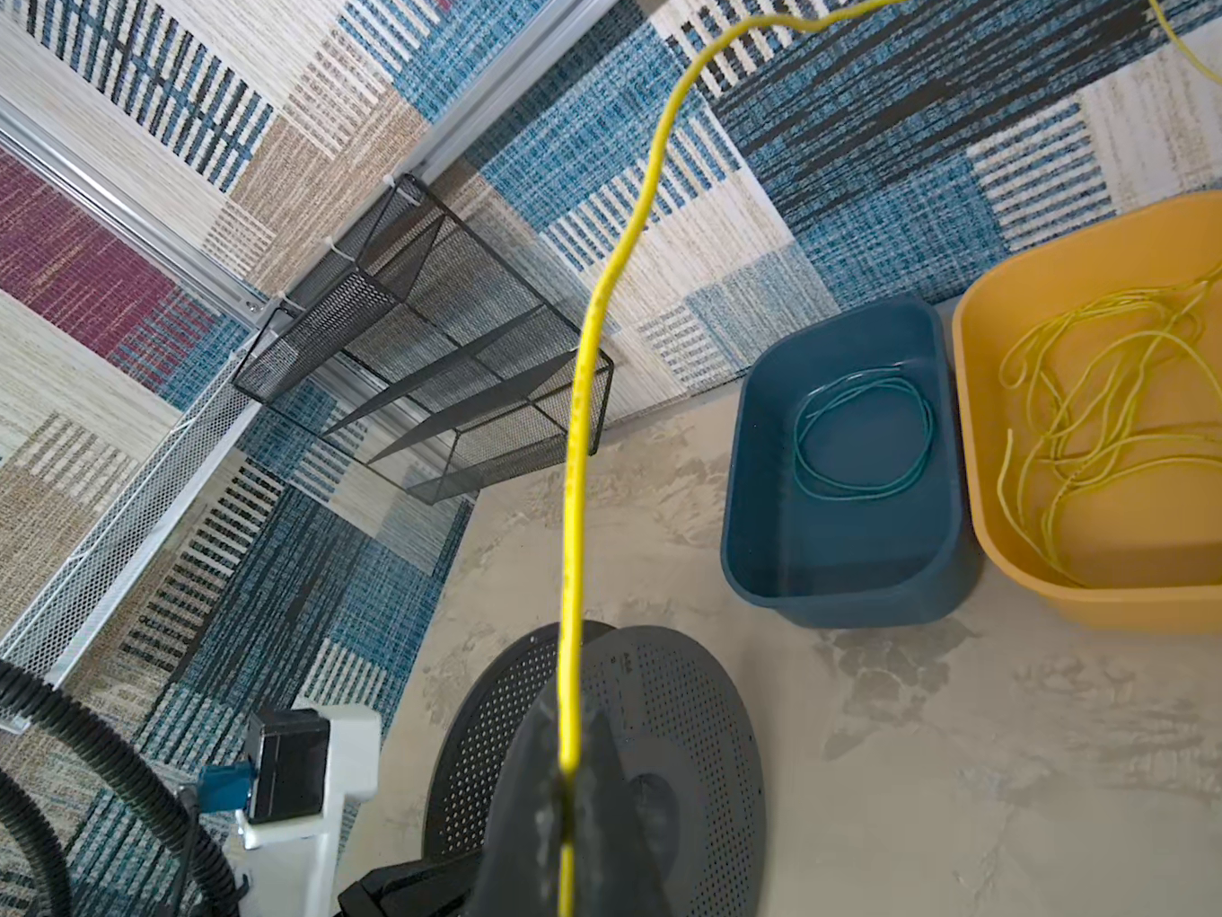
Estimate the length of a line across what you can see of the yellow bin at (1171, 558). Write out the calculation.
Actual size ≈ 24.5 cm
Opposite edges: (1174, 200), (1221, 631)
Size in the image = √((1221 − 1174)² + (631 − 200)²) = 434 px
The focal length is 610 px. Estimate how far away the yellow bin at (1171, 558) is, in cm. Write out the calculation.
Distance = focal length × actual size / size in the image = 610 × 24.5 / 434 = 34.4 cm
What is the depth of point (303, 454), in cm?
86.1
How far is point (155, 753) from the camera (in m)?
0.660
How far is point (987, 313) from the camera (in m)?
0.440
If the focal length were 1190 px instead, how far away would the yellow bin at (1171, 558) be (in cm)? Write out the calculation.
Distance = focal length × actual size / size in the image = 1190 × 24.5 / 434 = 67.2 cm
